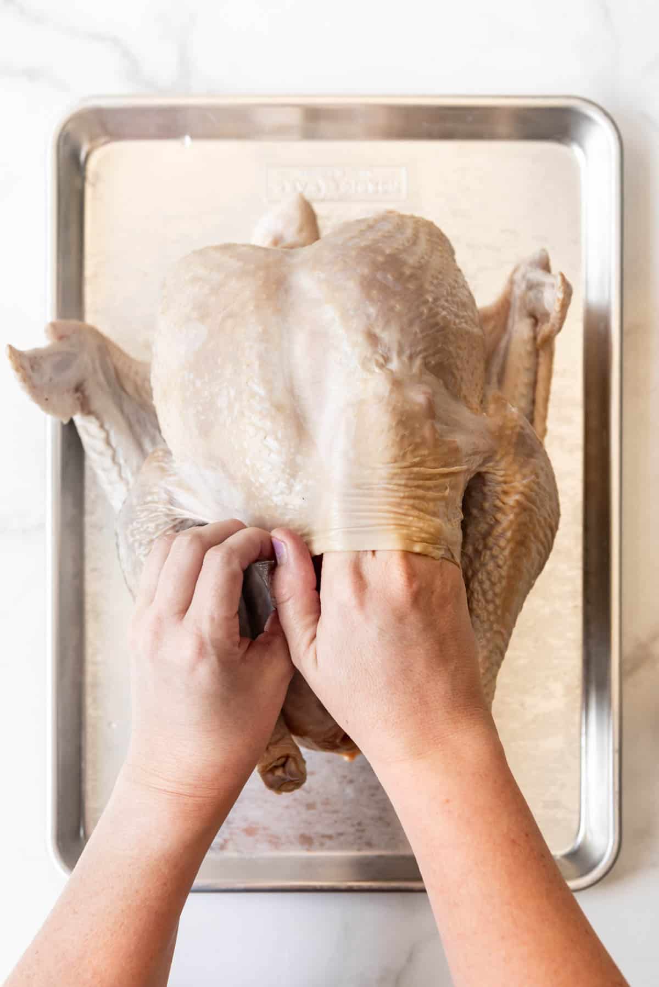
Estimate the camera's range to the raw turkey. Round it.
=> 57 centimeters
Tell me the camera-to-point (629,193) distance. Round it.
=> 80 centimeters
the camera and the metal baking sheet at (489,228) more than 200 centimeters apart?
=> No
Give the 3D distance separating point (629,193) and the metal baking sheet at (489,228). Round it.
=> 10 centimeters
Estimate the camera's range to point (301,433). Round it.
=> 57 centimeters
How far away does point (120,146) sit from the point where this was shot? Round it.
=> 78 centimeters
